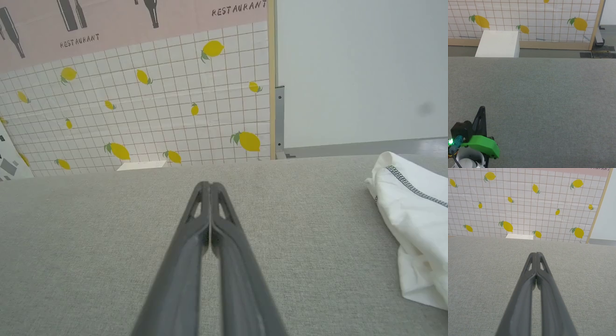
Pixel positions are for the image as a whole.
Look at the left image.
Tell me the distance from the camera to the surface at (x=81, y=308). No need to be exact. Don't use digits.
Eight inches
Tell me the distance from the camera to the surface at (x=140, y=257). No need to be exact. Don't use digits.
Ten inches
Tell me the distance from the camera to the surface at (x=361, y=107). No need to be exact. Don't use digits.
Forty-one inches
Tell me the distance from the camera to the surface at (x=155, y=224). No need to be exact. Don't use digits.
Twelve inches
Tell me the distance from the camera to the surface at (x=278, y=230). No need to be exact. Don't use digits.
Eleven inches
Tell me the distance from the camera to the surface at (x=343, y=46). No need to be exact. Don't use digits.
Thirty-six inches
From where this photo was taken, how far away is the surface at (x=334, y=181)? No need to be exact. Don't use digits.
Fourteen inches
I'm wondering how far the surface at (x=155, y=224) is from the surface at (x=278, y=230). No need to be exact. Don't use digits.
Six inches
